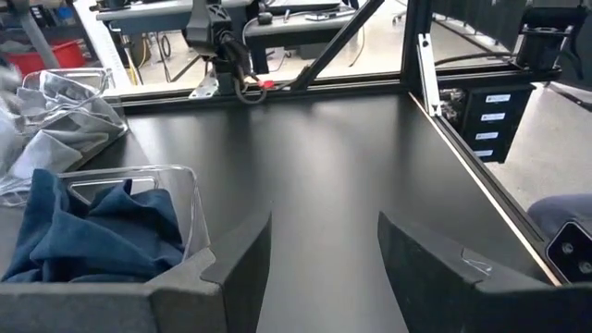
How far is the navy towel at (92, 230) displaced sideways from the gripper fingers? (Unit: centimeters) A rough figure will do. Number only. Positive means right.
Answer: -14
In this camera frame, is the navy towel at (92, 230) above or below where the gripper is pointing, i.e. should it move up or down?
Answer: down
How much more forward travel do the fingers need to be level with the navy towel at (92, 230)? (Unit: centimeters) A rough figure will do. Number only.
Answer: 6
